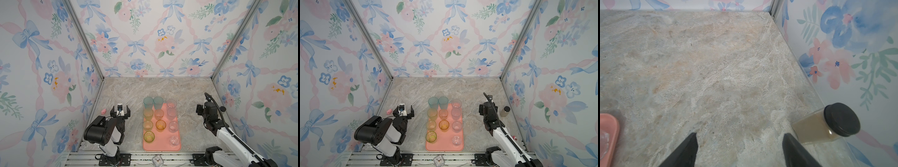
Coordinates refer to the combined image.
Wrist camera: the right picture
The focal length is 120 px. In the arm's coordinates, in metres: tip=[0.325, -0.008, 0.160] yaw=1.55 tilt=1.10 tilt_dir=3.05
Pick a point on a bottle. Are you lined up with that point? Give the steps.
Bottle: pixel (815, 129)
Spot straight below the gripper: (728, 153)
Gap right in the picture: about 0.138 m
Gap up in the picture: about 0.026 m
Picture right, in the arm's axes = (cos(yaw), sin(yaw)) = (cos(1.55), sin(1.55)) = (0.021, 1.000)
Picture up, in the arm's axes = (-sin(yaw), cos(yaw)) = (-1.000, 0.021)
Move = gap right * picture right + gap up * picture up = 0.138 * (0.021, 1.000) + 0.026 * (-1.000, 0.021) = (-0.023, 0.139) m
New position = tip + move = (0.325, -0.008) + (-0.023, 0.139) = (0.302, 0.131) m
Distance to move = sqrt((-0.023)^2 + 0.139^2) = 0.141 m
Lined up (within 0.02 m)? 0.141 >= 0.02, so no
